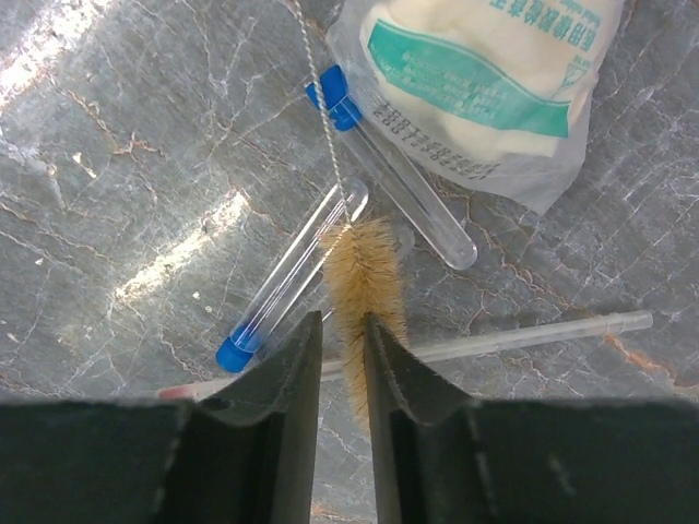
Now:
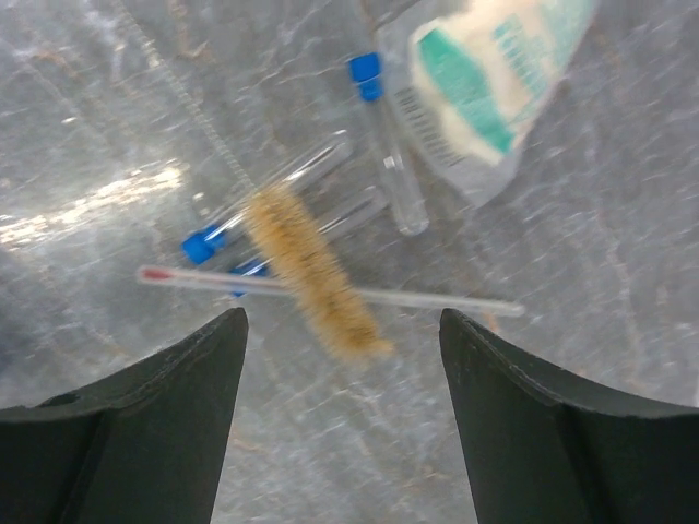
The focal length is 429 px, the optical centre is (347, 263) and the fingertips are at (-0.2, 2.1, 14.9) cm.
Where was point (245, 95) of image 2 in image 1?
[200, 173]
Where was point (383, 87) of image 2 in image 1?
[358, 107]
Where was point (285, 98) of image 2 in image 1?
[248, 160]
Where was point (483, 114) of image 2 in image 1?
[502, 104]
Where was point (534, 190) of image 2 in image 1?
[627, 157]
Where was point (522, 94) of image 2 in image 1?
[563, 48]
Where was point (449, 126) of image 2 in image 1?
[458, 135]
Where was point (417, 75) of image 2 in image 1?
[387, 87]
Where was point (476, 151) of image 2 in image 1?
[513, 150]
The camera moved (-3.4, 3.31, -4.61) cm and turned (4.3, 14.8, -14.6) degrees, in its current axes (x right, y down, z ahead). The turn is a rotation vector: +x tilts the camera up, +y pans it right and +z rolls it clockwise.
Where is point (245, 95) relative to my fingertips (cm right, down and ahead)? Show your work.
Match in image 1: (200, 173)
Lens distortion: small
With the camera's turn undone = (200, 173) rotated by (-4.3, -14.8, 14.6) degrees = (94, 144)
Shift in x = 94 - 245 = -151 px
Pixels from centre = 94 - 347 = -253 px
Depth = (focal length * move right - pixels from centre * move ahead) / shift = (429 * (-3.4) - (-253) * (-4.61)) / (-151) = (-1458.6 - 1166.33) / (-151) = -2624.93 / (-151) = 17.4 cm
Right of the camera = (x - centre x) * depth / focal length = (245 - 347) * 17.4 / 429 = -4.1 cm
Down from the camera = (y - centre y) * depth / focal length = (95 - 263) * 17.4 / 429 = -6.8 cm
From the fingertips = (right, down, depth) - fingertips = (-4.1, -6.8, 17.4) - (-0.2, 2.1, 14.9) = (-3.9, -8.9, 2.5) cm
Between the fingers? no
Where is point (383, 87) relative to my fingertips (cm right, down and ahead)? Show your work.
Match in image 1: (358, 107)
Lens distortion: small
With the camera's turn undone = (358, 107) rotated by (-4.3, -14.8, 14.6) degrees = (283, 134)
Shift in x = 283 - 383 = -100 px
Pixels from centre = 283 - 347 = -64 px
Depth = (focal length * move right - pixels from centre * move ahead) / shift = (429 * (-3.4) - (-64) * (-4.61)) / (-100) = (-1458.6 - 295.04) / (-100) = -1753.64 / (-100) = 17.5 cm
Right of the camera = (x - centre x) * depth / focal length = (383 - 347) * 17.5 / 429 = 1.5 cm
Down from the camera = (y - centre y) * depth / focal length = (87 - 263) * 17.5 / 429 = -7.2 cm
From the fingertips = (right, down, depth) - fingertips = (1.5, -7.2, 17.5) - (-0.2, 2.1, 14.9) = (1.7, -9.3, 2.6) cm
Between the fingers? no
